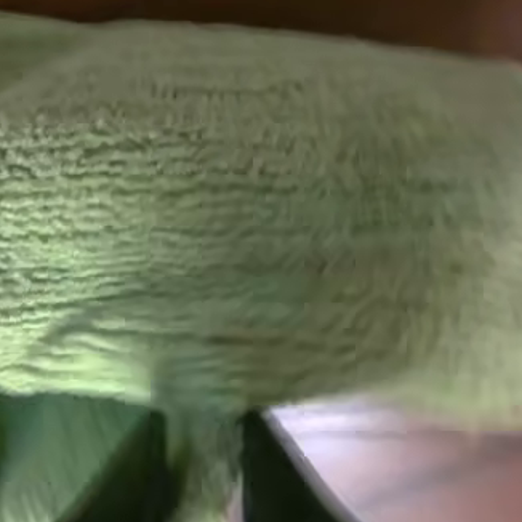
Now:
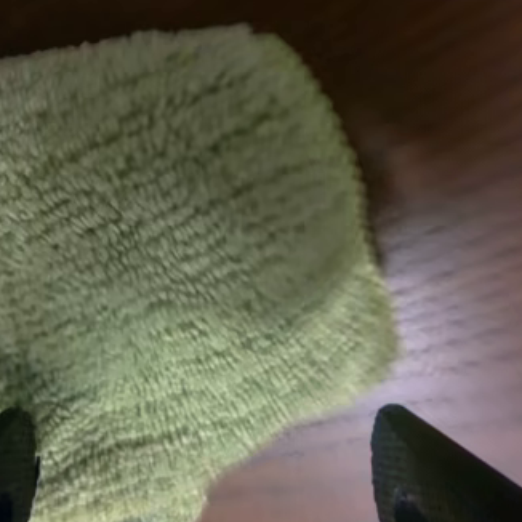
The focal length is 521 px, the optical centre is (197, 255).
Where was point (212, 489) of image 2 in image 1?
hidden
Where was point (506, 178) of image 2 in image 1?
out of view
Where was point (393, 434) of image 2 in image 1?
on the gripper
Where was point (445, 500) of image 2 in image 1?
on the gripper
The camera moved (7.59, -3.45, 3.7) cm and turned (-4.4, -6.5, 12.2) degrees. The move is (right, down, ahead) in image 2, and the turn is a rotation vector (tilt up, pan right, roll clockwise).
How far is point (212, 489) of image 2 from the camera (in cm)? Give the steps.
Same point in image 1: hidden, so can't triangulate
Depth ≈ 16.3 cm
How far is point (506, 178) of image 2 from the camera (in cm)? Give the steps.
Same point in image 1: out of view, so can't triangulate
Depth ≈ 10.0 cm
